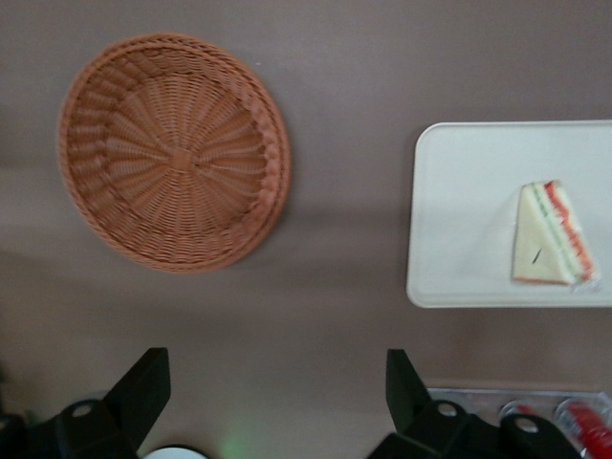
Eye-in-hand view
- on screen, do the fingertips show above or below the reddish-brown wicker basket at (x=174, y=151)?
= below
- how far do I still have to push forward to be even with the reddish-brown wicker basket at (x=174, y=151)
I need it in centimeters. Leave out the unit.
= 35.6
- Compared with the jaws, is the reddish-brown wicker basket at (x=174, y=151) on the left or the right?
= left
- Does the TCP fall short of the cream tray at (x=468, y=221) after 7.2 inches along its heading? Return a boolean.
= true
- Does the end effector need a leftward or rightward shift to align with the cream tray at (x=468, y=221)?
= right
